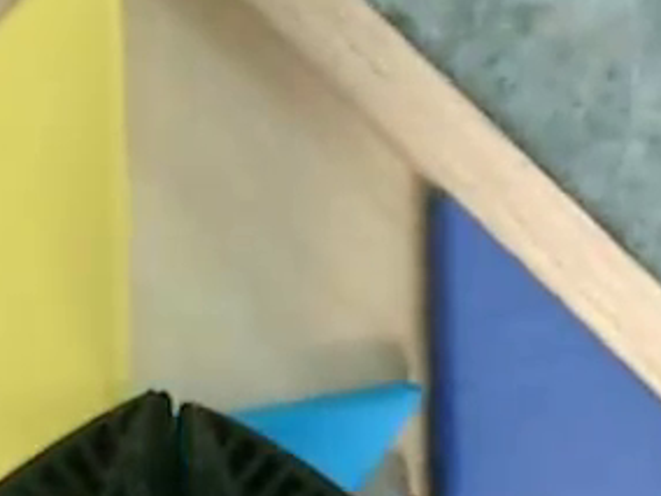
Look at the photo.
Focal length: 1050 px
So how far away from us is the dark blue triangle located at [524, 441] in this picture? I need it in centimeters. 12.9
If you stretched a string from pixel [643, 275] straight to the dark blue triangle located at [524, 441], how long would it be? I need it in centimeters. 2.5
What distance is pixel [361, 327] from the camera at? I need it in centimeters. 13.3
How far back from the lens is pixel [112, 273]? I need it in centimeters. 12.6
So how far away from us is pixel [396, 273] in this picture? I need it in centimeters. 13.3
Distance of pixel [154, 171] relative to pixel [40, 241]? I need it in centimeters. 1.7
